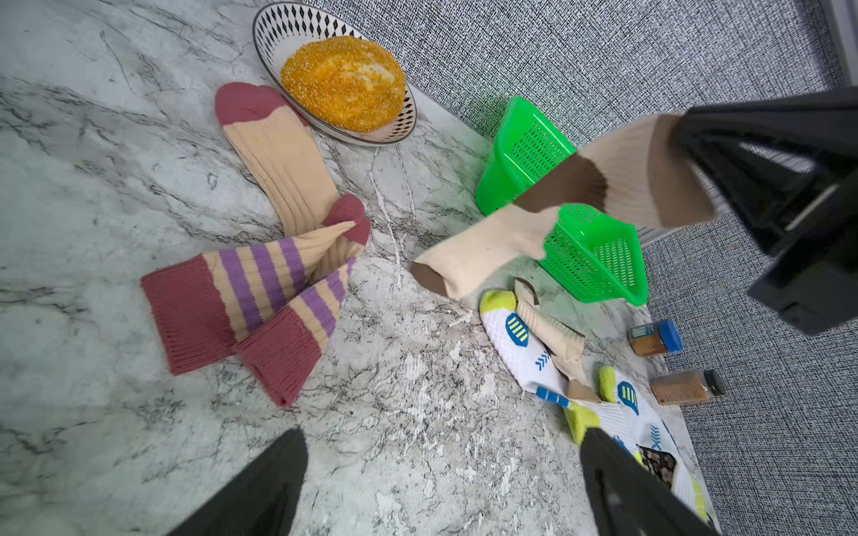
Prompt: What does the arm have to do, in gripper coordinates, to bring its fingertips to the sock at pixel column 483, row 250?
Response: right: 4.5 cm / down: 2.8 cm / forward: 21.2 cm

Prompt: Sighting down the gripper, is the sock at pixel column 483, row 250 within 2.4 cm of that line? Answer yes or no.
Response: no

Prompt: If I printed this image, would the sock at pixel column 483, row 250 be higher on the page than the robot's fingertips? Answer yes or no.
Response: yes

